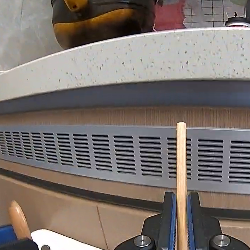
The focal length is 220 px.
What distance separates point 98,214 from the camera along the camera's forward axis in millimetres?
343

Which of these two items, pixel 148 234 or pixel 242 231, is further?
pixel 242 231

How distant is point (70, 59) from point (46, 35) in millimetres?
682

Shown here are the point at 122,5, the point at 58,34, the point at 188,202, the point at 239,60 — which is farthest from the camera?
the point at 58,34

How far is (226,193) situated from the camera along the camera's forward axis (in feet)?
0.755

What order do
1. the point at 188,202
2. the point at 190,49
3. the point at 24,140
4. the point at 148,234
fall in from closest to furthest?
the point at 148,234
the point at 188,202
the point at 190,49
the point at 24,140

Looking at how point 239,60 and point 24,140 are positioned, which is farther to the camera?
point 24,140

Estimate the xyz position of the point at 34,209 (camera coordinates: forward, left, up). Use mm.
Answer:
(444, 221, -184)

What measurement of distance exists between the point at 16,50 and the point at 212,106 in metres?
0.752

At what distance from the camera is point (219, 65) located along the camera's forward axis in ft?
0.619

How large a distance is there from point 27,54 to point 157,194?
2.453 feet

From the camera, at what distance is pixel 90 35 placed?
50.7 cm

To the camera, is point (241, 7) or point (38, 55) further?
point (38, 55)

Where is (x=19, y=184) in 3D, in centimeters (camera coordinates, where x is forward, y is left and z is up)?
(45.3, 25.7, -13.0)

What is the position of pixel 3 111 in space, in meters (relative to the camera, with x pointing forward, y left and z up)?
(0.428, 0.276, 0.035)

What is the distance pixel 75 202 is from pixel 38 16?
2.510 feet

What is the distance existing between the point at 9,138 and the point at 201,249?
1.517 ft

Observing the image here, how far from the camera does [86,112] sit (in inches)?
12.11

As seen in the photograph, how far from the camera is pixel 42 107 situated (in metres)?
0.354

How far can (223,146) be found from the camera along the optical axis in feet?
0.730

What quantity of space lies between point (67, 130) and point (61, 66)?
0.100 m

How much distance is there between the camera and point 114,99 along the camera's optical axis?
28.1 cm

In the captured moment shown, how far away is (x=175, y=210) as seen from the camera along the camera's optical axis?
102mm
